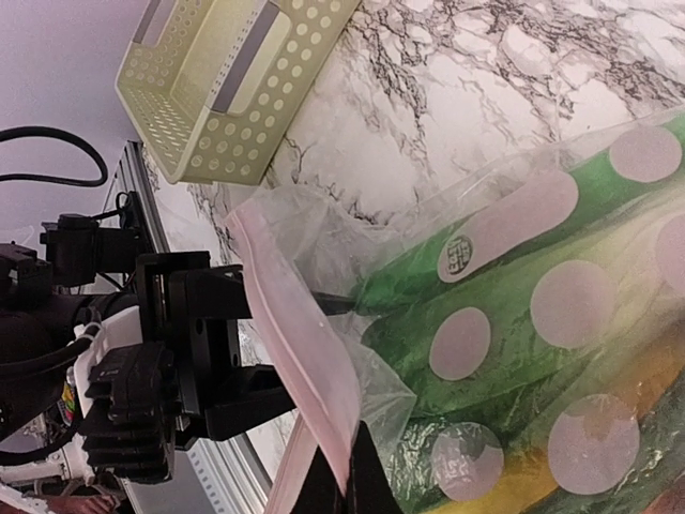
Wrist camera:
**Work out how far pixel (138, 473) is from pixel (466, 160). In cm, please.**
20.8 cm

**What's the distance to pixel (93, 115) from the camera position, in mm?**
490 mm

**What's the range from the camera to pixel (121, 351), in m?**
0.108 m

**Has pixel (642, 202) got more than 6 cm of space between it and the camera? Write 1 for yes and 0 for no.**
1

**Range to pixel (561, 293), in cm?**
13.3 cm

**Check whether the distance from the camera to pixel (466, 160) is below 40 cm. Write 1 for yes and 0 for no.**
1

